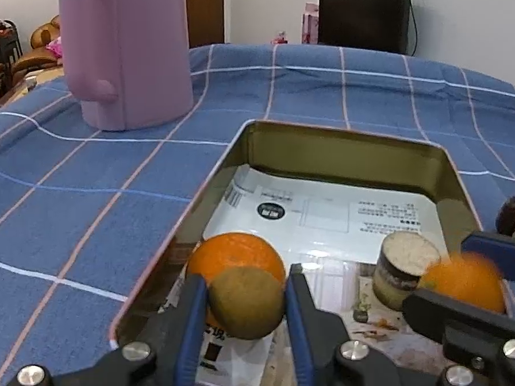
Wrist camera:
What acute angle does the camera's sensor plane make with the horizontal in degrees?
56 deg.
